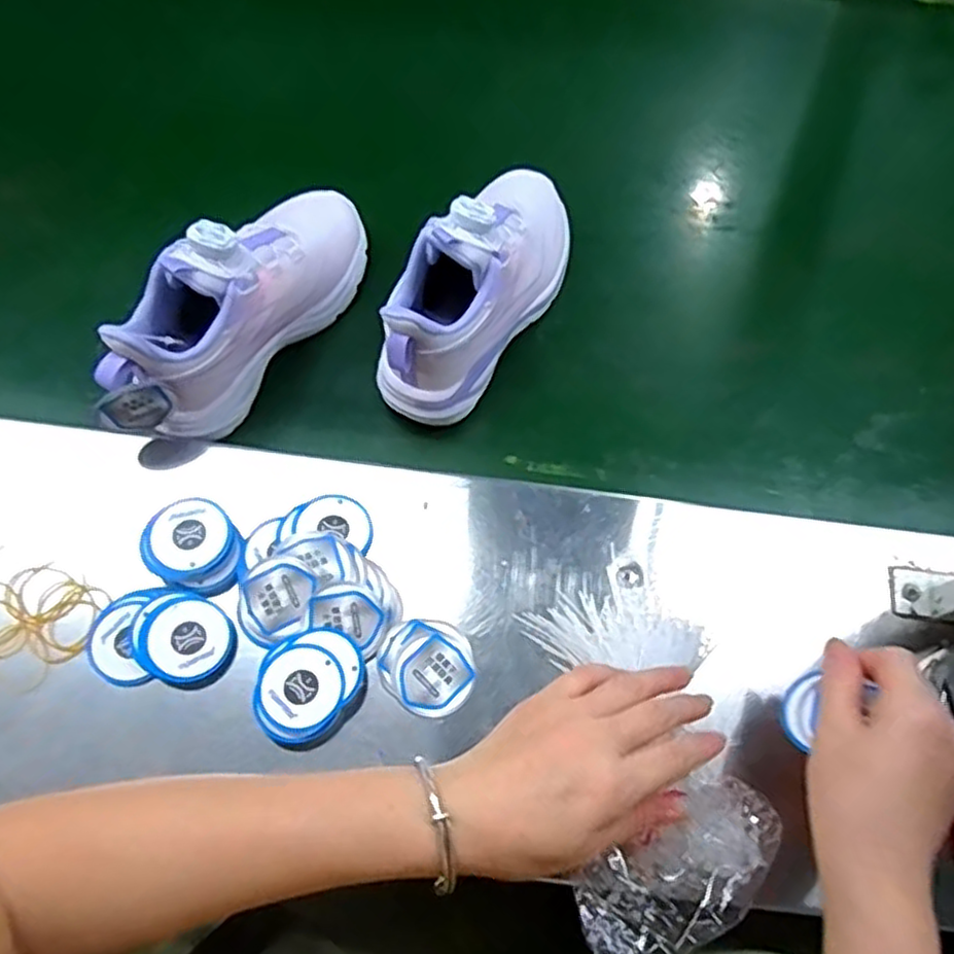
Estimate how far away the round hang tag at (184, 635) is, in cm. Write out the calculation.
Edges: (133, 640), (236, 640)
True span parallel to the image plane ≈ 6.1 cm
Span in the image = 236 - 133 = 103 px
Focal length ≈ 720 px
Distance = focal length * true span / span in the image = 720 * 6.1 / 103 = 42.6 cm
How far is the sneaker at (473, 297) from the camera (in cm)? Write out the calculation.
Edges: (549, 177), (384, 402)
True span parallel to the image plane ≈ 19.7 cm
Span in the image = sqrt((549 - 384)^2 + (402 - 177)^2) = 279 px
Distance = focal length * true span / span in the image = 720 * 19.7 / 279 = 50.8 cm
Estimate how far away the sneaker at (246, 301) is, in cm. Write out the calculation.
Edges: (336, 191), (118, 431)
True span parallel to the image plane ≈ 22.0 cm
Span in the image = sqrt((336 - 118)^2 + (431 - 191)^2) = 324 px
Distance = focal length * true span / span in the image = 720 * 22.0 / 324 = 48.9 cm
